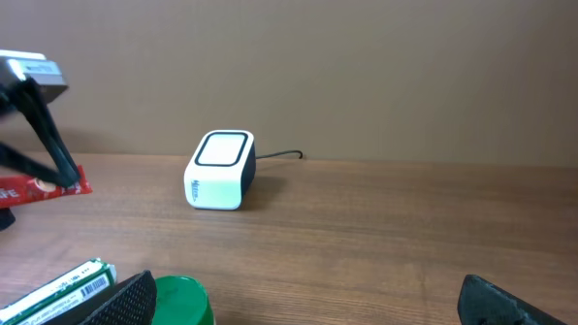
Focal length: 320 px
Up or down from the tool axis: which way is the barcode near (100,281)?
down
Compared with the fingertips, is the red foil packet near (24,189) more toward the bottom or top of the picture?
top
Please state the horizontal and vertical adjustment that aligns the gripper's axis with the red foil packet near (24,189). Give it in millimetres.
left: 254, then down: 57
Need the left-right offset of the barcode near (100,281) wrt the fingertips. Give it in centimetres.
left: 21.9
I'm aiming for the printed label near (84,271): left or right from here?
left
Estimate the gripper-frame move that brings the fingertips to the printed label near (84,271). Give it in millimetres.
left: 235, then down: 157, then forward: 182
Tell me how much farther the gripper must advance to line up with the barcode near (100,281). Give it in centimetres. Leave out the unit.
17.8
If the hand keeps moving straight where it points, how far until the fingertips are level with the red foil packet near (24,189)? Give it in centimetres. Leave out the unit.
17.4
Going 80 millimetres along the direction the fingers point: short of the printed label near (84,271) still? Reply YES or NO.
YES
